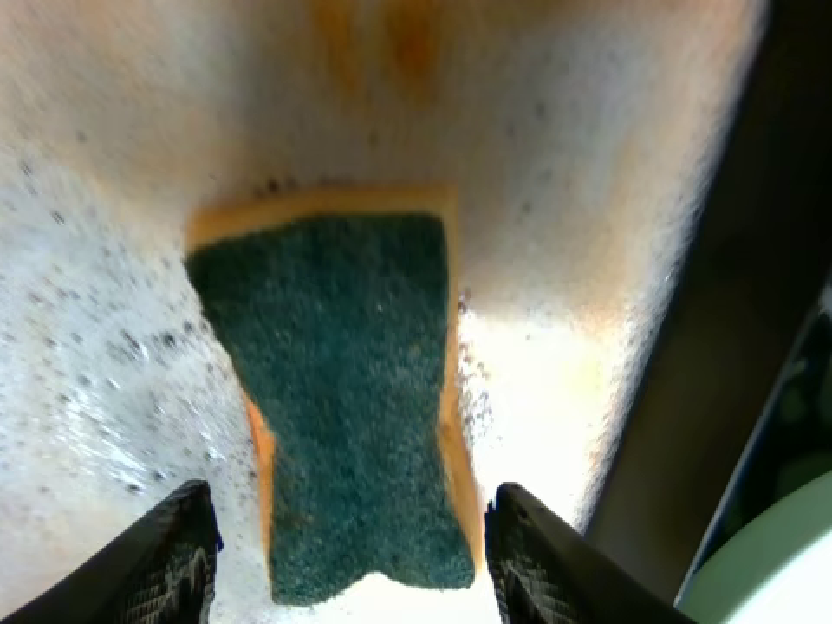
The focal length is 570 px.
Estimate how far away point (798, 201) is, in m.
0.115
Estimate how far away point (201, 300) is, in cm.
10.8
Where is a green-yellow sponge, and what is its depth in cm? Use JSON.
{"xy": [345, 408], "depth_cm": 11.2}
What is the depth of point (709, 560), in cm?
13.5
